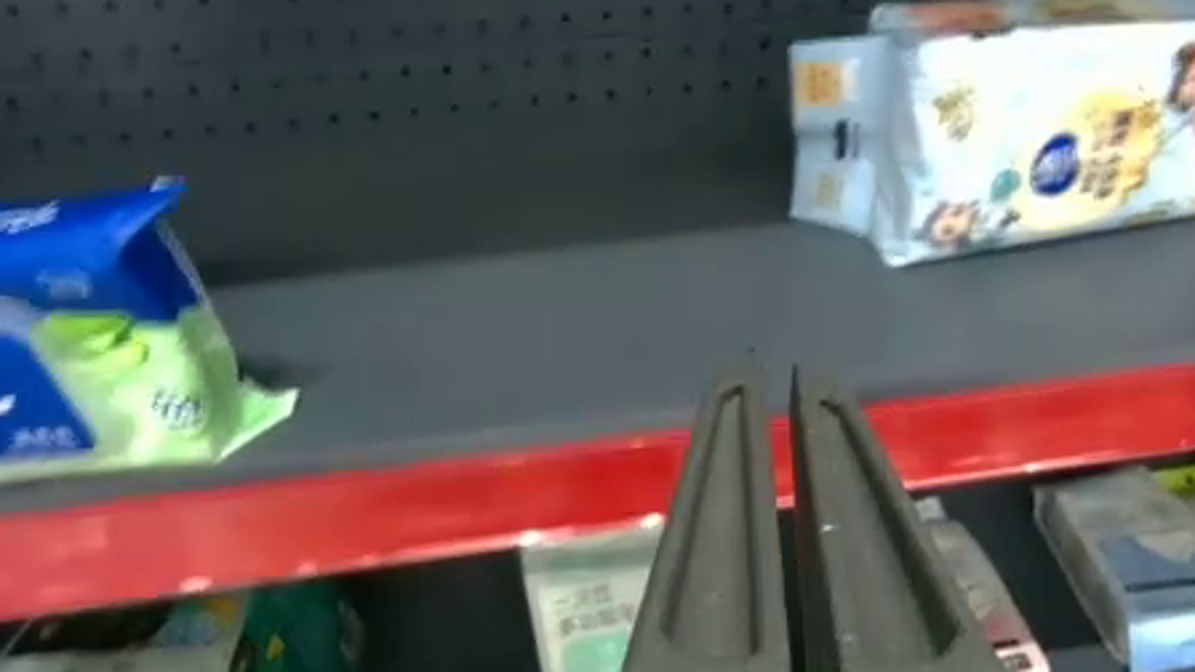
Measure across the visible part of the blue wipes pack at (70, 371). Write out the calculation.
Physical size ≈ 9.9 cm
Edge pixels: (53, 201), (80, 469)
Size in the image = sqrt((80 - 53)^2 + (469 - 201)^2) = 269 px
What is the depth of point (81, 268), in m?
0.276
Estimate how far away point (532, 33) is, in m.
0.524
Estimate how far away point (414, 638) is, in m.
0.709
